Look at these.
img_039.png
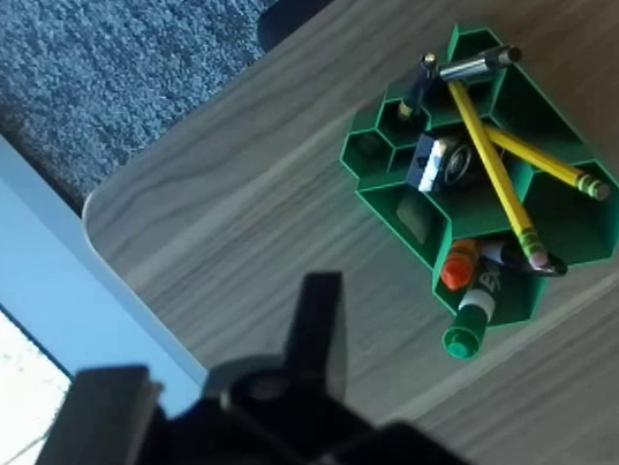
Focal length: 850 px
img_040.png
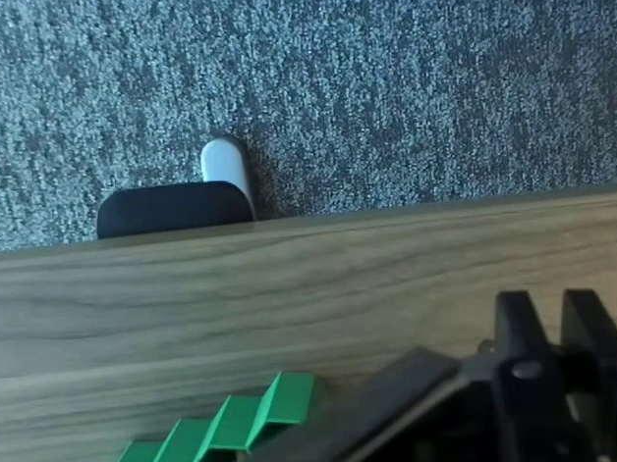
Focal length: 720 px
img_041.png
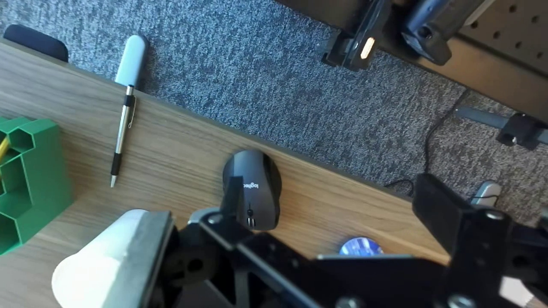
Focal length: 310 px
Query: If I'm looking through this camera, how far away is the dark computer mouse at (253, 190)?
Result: 13 inches
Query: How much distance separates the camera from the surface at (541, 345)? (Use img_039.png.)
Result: 20 inches
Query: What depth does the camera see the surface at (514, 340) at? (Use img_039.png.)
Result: 20 inches
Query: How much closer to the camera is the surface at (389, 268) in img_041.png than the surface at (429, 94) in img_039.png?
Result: 13 inches
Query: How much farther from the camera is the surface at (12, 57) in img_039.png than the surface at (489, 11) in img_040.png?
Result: 12 inches
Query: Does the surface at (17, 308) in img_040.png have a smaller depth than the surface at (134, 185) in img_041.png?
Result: yes
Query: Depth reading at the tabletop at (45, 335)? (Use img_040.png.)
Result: 13 inches
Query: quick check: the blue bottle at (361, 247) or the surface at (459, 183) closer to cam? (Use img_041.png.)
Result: the blue bottle at (361, 247)
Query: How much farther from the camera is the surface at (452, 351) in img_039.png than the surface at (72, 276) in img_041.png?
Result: 3 inches
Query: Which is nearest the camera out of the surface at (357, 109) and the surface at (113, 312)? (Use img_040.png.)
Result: the surface at (113, 312)
